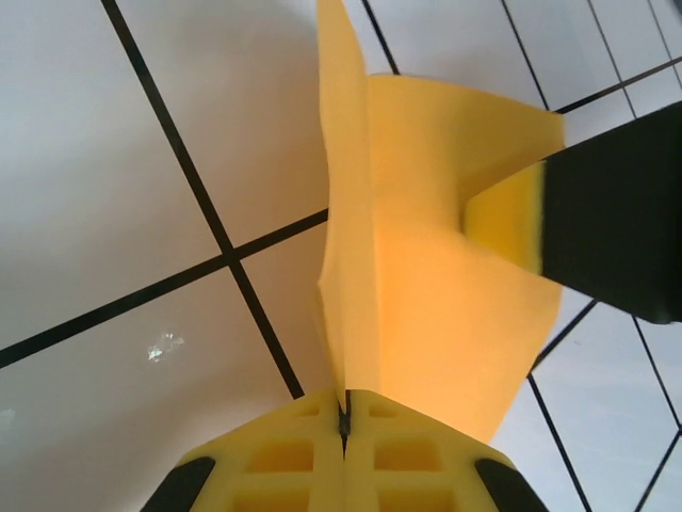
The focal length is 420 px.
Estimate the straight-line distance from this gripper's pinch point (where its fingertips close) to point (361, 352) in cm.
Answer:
5.6

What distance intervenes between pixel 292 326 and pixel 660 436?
234 mm

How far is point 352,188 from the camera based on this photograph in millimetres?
156

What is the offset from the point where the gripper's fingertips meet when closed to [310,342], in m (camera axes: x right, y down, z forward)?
(-0.011, -0.007, 0.044)

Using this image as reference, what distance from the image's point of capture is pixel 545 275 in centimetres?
13.0

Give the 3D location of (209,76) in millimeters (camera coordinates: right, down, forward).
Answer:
(-42, -59, 135)

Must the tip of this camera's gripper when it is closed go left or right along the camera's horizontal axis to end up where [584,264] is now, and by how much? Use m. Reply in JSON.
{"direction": "right", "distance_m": 0.071}

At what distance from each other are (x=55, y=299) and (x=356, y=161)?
106mm

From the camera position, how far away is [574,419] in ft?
0.66

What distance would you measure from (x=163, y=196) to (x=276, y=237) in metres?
0.04

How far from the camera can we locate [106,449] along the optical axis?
10.5cm

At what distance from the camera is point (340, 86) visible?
0.16 metres

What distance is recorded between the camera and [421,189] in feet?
0.55

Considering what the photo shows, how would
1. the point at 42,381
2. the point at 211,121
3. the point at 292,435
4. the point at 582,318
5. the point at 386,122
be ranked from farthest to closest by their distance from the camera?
the point at 582,318, the point at 386,122, the point at 211,121, the point at 42,381, the point at 292,435

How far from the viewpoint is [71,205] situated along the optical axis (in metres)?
0.11

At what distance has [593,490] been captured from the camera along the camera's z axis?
198 mm

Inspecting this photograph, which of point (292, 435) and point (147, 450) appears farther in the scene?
point (147, 450)

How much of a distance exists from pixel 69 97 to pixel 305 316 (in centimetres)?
9.2

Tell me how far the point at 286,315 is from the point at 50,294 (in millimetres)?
64

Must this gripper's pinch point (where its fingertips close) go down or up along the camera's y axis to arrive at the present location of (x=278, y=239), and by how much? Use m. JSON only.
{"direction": "up", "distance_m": 0.040}

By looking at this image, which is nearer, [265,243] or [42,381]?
[42,381]

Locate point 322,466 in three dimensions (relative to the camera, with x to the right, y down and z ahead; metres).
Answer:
(-0.002, 0.031, 0.062)

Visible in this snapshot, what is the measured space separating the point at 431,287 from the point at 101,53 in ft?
0.43

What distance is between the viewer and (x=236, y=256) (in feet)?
0.43

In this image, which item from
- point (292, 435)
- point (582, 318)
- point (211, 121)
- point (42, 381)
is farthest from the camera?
point (582, 318)

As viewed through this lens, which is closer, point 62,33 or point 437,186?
point 62,33

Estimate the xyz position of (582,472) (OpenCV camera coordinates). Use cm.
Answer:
(11.4, 10.0, 19.6)
